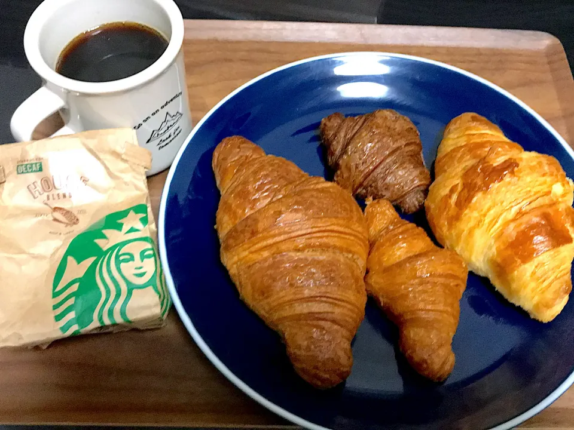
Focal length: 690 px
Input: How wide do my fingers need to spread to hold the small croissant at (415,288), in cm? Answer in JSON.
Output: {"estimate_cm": 5.4}
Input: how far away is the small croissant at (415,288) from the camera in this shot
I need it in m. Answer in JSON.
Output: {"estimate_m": 0.386}
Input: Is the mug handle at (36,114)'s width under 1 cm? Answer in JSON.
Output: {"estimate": false}
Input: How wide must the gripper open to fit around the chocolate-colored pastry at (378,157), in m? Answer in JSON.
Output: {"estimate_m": 0.058}
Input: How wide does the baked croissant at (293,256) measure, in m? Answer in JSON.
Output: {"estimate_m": 0.079}
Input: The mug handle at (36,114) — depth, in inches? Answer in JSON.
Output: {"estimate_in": 14.7}
